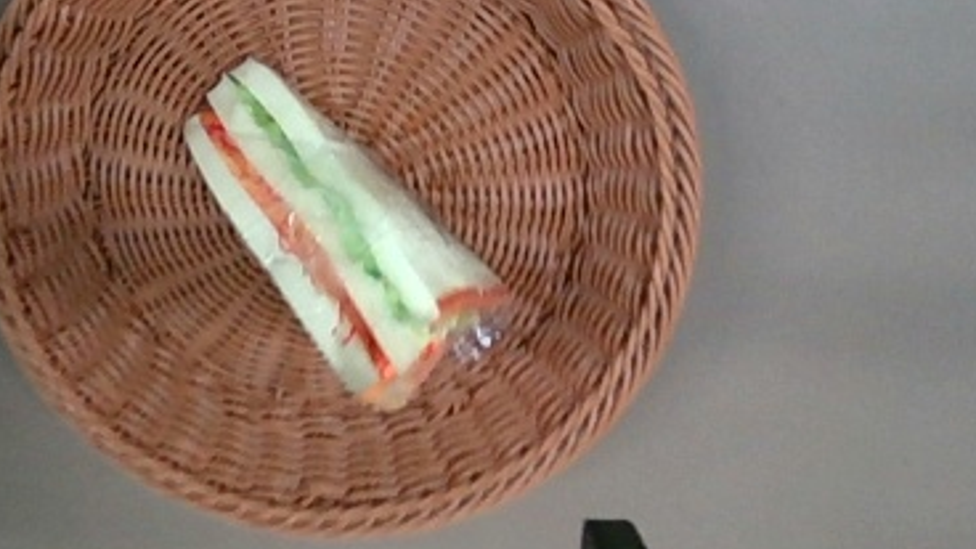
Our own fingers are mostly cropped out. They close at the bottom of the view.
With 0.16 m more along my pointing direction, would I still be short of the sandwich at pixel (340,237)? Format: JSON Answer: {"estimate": true}
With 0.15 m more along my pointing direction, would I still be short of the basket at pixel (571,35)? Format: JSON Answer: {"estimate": true}
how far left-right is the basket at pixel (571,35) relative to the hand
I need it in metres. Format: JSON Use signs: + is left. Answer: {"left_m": -0.096}
